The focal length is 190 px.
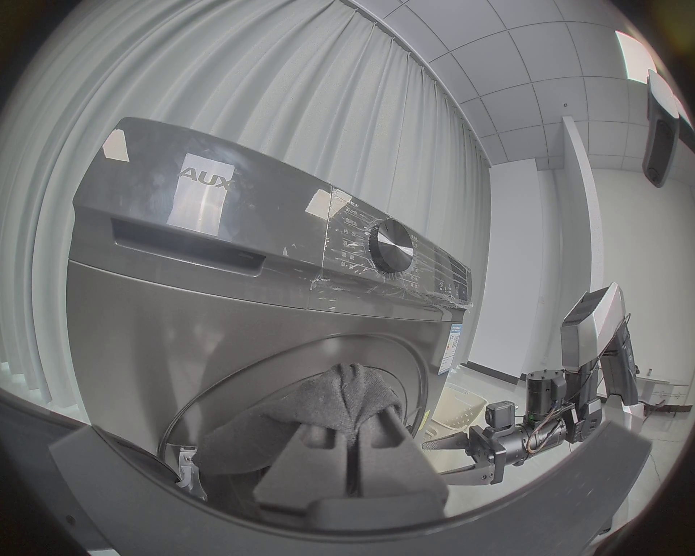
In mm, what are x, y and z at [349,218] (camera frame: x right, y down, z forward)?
(3, -59, 185)

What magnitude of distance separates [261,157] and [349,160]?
80.5 centimetres

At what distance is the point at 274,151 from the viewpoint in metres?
0.602

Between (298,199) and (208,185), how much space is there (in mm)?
72

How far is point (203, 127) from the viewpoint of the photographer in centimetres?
43.9

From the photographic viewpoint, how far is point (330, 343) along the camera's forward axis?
0.193 m

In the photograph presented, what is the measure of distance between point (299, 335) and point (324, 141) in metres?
0.861

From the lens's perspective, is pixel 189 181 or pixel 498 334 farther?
pixel 498 334

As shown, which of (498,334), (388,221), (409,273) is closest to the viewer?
(388,221)

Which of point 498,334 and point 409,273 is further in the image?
point 498,334

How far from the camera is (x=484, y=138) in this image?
183.3 centimetres

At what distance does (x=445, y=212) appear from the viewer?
1.301 meters

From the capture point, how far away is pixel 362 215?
19.6cm

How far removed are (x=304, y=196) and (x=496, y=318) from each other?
254.9 cm

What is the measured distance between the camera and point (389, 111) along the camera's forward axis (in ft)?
3.063

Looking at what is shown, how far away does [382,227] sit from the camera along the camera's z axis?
19.5 cm

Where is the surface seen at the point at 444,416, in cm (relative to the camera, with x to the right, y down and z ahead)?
(50.0, 71.6, 76.1)

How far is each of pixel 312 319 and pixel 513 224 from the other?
2.762 m

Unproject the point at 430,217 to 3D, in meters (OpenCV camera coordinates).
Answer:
(0.560, -0.405, 1.172)

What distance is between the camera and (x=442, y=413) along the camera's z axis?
77.1 cm

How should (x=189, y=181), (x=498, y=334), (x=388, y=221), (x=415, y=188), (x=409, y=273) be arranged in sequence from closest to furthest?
1. (x=189, y=181)
2. (x=388, y=221)
3. (x=409, y=273)
4. (x=415, y=188)
5. (x=498, y=334)

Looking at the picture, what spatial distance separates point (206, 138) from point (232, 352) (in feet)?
0.570

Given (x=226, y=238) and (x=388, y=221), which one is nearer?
(x=226, y=238)
